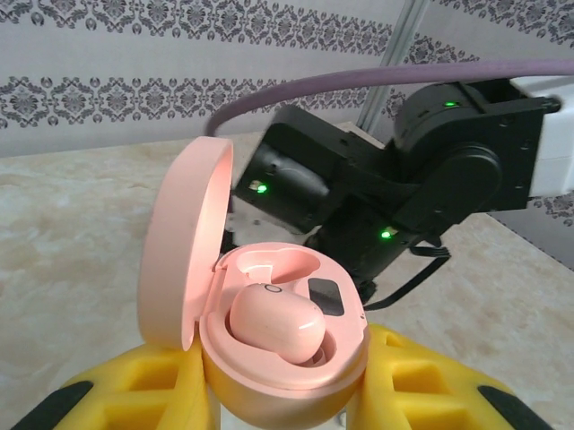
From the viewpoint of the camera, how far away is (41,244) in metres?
0.385

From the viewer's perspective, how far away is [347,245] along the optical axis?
234mm

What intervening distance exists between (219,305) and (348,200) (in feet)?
0.529

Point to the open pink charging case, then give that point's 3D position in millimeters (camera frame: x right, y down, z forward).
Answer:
(280, 382), at (0, 31, 65)

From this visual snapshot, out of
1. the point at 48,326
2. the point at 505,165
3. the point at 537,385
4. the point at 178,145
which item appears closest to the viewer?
the point at 505,165

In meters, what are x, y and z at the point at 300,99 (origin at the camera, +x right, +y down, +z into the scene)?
(0.044, -0.261, 0.780)

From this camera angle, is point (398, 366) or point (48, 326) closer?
point (398, 366)

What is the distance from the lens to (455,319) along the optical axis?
454 millimetres

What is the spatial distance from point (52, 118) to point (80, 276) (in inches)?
10.69

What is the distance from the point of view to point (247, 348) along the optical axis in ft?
0.232

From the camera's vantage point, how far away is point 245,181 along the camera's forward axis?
21.6 centimetres

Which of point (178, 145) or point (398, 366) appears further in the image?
point (178, 145)

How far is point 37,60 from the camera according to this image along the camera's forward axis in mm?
452

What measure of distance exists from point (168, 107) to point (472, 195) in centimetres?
54.3

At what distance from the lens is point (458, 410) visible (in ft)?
0.184

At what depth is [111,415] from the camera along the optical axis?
2.26 inches

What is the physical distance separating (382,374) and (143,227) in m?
0.424

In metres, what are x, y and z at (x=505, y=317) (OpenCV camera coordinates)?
(0.308, 0.137, 0.480)
